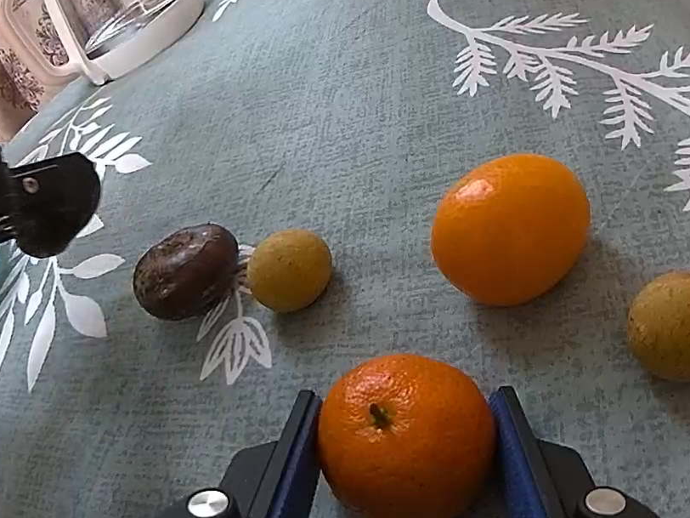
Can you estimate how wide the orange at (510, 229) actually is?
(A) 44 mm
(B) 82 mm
(A) 44 mm
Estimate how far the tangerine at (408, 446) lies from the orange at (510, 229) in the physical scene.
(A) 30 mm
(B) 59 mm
(B) 59 mm
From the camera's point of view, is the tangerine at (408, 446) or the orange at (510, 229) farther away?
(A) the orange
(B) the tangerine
(A) the orange
